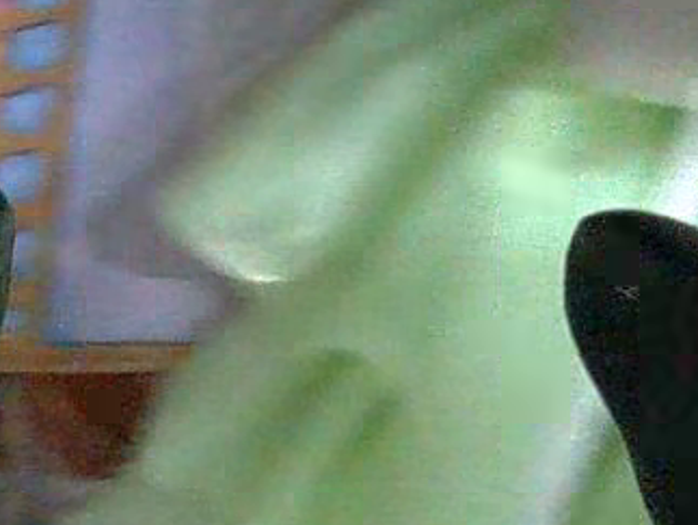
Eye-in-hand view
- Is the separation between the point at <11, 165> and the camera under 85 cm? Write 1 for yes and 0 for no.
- 1
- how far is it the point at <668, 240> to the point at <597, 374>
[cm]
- 2.0 cm
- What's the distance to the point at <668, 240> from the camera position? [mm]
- 90 mm
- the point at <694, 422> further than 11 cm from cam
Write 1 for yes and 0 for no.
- 0
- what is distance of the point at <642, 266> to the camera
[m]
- 0.093 m
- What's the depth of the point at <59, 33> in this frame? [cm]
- 39.1 cm
